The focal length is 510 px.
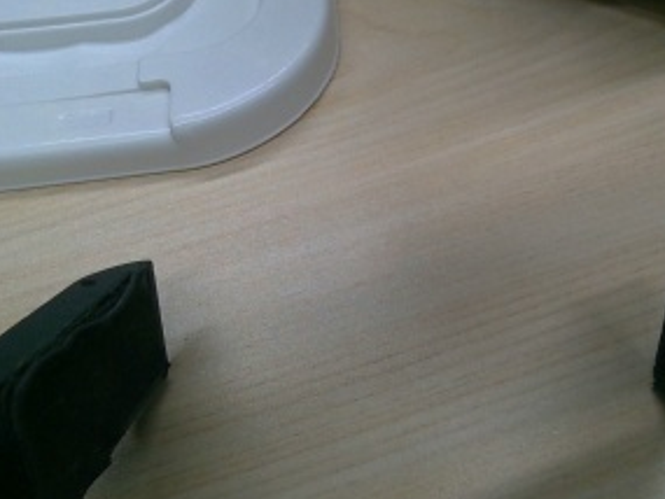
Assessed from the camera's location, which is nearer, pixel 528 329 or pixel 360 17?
pixel 528 329

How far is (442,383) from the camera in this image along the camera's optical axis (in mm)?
97

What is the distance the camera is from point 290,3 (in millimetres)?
128

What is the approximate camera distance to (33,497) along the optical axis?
0.060m

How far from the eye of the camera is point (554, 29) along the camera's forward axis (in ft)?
0.448

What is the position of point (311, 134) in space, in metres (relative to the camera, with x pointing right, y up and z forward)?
(-0.005, 0.028, 0.125)

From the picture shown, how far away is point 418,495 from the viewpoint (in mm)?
89

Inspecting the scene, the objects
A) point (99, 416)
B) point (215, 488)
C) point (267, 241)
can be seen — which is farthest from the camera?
point (267, 241)

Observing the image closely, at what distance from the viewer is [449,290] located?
105 mm

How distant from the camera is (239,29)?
0.127 metres

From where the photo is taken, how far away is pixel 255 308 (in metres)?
0.106

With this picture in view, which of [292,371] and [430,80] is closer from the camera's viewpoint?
[292,371]

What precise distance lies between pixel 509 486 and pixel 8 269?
0.112 metres

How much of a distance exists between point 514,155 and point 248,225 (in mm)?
65

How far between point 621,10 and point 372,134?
84 mm

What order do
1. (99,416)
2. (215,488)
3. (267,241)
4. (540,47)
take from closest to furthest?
1. (99,416)
2. (215,488)
3. (267,241)
4. (540,47)

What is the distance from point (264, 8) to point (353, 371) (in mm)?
92

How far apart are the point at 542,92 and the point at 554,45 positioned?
0.017 meters

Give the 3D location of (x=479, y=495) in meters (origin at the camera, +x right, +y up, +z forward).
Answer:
(0.026, -0.044, 0.088)

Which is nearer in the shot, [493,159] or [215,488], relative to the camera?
[215,488]

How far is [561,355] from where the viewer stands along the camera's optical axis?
9.8 cm

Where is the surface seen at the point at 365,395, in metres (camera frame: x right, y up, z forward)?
(0.006, -0.028, 0.097)
